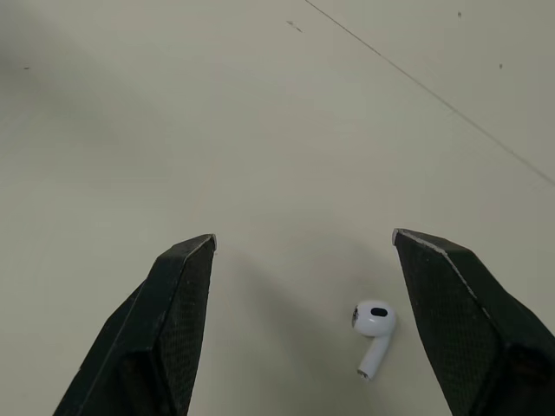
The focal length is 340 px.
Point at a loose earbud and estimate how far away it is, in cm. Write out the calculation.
Pixel: (375, 322)
Edges: (374, 300), (374, 374)
Span in the image = 374 - 300 = 74 px
Physical span: about 2.8 cm
Distance = focal length * physical span / span in the image = 340 * 2.8 / 74 = 12.9 cm
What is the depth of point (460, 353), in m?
0.067
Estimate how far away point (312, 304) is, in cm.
13.8
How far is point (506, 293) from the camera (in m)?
0.064
